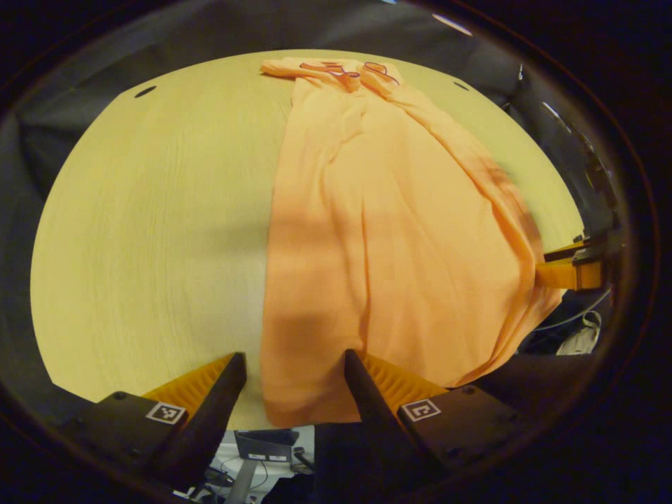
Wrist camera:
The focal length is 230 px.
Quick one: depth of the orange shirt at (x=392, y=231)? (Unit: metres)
0.17 metres
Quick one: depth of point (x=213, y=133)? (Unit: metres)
0.19 metres
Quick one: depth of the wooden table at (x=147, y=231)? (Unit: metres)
0.14 metres
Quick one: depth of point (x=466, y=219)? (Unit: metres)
0.19 metres
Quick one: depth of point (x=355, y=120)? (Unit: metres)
0.21 metres
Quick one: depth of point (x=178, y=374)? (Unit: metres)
0.11 metres
